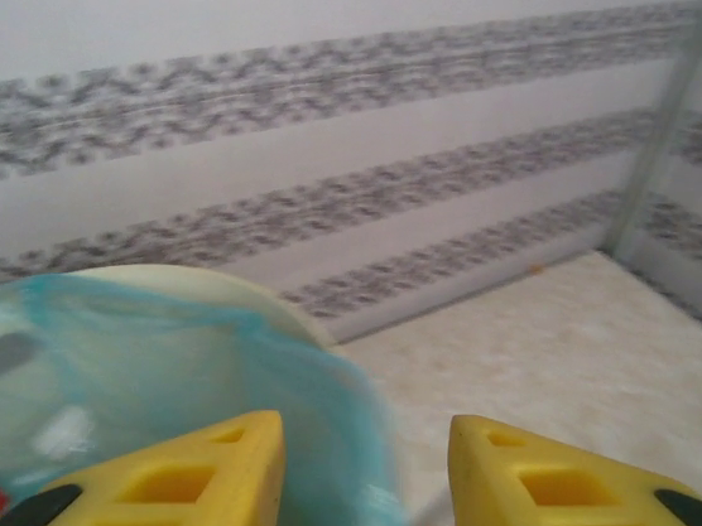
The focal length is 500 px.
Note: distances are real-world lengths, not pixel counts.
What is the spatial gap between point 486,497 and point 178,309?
24.6cm

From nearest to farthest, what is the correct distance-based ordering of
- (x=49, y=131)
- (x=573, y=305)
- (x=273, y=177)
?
(x=49, y=131), (x=273, y=177), (x=573, y=305)

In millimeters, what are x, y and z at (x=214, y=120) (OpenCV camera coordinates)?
(-114, -119, 413)

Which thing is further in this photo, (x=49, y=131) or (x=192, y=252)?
(x=192, y=252)

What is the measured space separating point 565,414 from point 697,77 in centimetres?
48.0

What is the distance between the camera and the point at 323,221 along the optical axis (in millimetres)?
532

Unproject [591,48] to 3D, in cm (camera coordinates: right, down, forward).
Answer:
(28.0, -25.0, 56.3)

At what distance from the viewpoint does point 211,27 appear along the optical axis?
37.0 cm

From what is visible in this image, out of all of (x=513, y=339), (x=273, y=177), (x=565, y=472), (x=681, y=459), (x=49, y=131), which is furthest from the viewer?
(x=513, y=339)

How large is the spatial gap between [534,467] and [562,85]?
60.5 cm

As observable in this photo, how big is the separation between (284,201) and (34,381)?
26.5cm

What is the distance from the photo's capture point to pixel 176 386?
0.308 m

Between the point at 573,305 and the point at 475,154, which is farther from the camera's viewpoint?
the point at 573,305

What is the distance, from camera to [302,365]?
24.9cm

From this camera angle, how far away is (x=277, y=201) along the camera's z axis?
48.9 centimetres

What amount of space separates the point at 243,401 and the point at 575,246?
67.2cm

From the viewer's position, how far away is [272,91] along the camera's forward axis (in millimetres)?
421

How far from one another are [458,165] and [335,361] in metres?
0.397

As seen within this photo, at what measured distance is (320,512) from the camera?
0.226 metres

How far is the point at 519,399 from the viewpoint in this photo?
1.907 ft

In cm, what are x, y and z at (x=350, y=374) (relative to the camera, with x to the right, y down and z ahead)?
(0.0, 5.2, 23.4)

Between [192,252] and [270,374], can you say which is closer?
[270,374]

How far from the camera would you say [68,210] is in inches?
15.77
